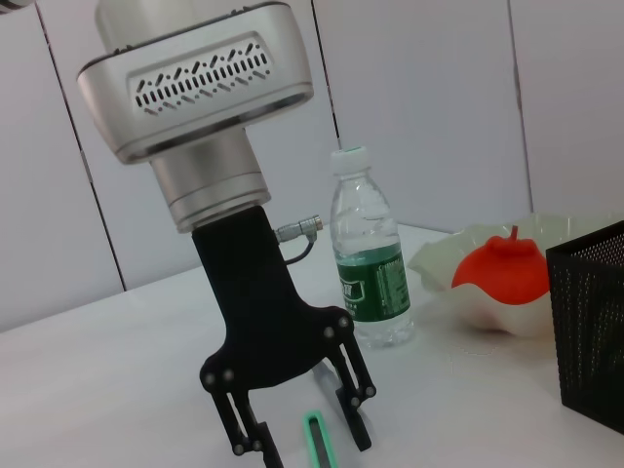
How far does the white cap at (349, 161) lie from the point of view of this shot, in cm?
49.3 cm
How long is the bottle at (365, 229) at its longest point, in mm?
176 mm
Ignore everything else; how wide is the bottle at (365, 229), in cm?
5.7 cm
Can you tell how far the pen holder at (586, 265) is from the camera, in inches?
13.4 in
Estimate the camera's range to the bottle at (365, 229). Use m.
0.499 m
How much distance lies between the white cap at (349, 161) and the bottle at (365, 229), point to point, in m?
0.059 m
